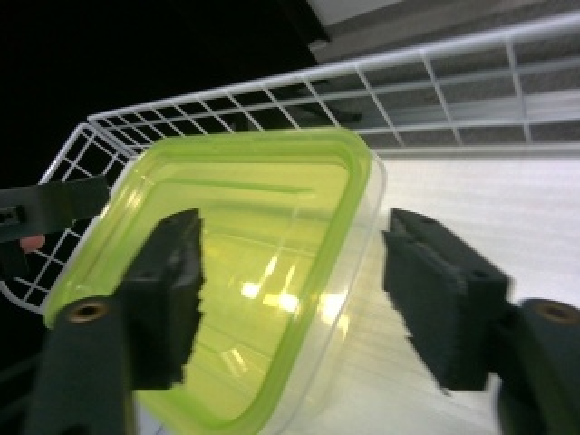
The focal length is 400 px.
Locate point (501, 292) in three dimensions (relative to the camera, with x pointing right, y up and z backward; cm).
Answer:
(3.6, -1.3, -7.0)

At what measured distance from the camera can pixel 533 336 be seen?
2.45 inches

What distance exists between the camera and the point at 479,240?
0.483 ft

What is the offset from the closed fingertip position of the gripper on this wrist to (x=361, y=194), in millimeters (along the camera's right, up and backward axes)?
(22, 14, -13)

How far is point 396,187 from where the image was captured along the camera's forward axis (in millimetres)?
178

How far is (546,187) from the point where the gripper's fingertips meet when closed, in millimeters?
95

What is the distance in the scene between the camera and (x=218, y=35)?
137.3cm

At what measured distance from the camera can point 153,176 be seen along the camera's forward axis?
219mm

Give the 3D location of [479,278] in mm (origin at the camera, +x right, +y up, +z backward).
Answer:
(32, -10, -70)

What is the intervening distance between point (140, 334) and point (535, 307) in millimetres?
69

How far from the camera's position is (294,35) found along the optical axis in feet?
5.237

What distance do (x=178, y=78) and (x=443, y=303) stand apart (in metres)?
1.385

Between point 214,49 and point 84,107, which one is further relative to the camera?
point 214,49

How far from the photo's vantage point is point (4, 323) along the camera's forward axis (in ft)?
3.201

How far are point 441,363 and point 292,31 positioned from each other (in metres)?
1.699

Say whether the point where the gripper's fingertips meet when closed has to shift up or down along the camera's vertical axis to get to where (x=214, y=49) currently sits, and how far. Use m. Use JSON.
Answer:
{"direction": "up", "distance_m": 0.602}

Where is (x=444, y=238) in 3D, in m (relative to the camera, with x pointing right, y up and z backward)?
(0.032, -0.004, -0.084)

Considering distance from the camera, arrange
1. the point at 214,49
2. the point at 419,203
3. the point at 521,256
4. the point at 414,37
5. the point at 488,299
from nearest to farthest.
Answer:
the point at 488,299, the point at 521,256, the point at 419,203, the point at 214,49, the point at 414,37

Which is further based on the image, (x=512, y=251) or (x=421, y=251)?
(x=512, y=251)

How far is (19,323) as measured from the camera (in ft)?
3.286

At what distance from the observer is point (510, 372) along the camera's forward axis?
69mm

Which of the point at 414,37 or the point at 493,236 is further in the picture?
the point at 414,37

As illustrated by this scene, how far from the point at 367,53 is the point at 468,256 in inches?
70.97

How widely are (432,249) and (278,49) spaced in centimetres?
163.0

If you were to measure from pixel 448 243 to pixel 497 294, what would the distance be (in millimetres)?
15

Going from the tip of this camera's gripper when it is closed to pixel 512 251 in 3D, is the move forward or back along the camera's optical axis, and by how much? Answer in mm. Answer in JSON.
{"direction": "forward", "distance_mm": 26}

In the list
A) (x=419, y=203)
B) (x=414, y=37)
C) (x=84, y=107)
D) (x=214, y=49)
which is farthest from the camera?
(x=414, y=37)
